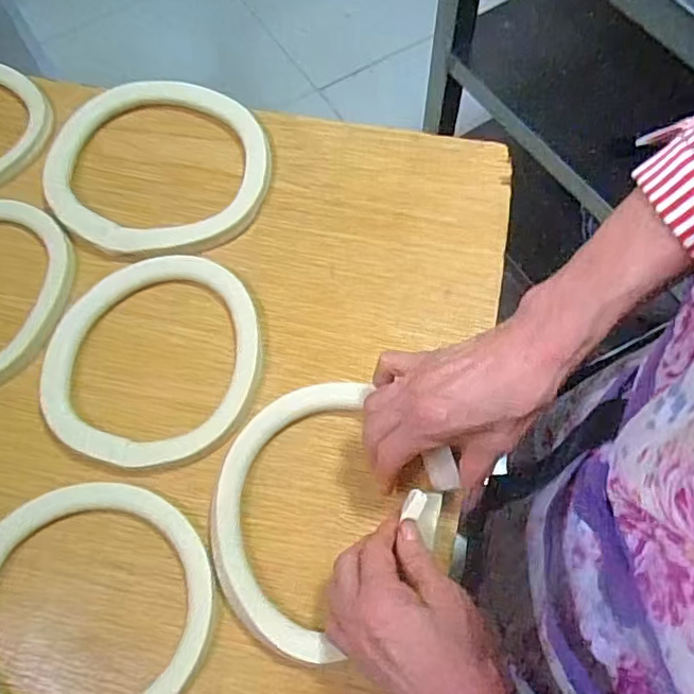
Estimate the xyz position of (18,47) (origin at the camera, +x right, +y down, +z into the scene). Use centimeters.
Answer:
(-106.3, -97.0, 202.7)

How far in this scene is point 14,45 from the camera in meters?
2.02

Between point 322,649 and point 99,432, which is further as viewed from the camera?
point 99,432

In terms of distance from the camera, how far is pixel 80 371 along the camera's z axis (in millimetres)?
495

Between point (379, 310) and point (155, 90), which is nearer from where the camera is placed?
point (379, 310)

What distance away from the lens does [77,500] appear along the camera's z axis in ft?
1.47

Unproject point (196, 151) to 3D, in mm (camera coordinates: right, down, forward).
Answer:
(-141, -183, 587)

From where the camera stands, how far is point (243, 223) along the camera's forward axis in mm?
549

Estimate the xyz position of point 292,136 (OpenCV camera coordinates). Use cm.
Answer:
(-5.1, -19.7, 58.6)

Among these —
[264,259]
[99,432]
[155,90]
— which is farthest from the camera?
[155,90]

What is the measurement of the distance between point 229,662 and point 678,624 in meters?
0.29

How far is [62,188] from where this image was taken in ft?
1.82

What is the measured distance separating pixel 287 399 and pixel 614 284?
0.767 feet

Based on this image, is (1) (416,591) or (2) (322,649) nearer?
(1) (416,591)

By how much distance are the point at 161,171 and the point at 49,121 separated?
0.13m

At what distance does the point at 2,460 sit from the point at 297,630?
259mm

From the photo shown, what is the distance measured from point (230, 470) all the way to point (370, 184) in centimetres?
28.2

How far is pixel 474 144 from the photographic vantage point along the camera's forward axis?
569mm

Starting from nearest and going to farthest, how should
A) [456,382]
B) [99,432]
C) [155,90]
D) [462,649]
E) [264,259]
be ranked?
[462,649] → [456,382] → [99,432] → [264,259] → [155,90]

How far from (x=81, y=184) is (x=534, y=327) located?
0.43m

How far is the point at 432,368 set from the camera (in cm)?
38.6

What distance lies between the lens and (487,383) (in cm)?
36.2

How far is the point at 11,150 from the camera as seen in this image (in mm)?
595
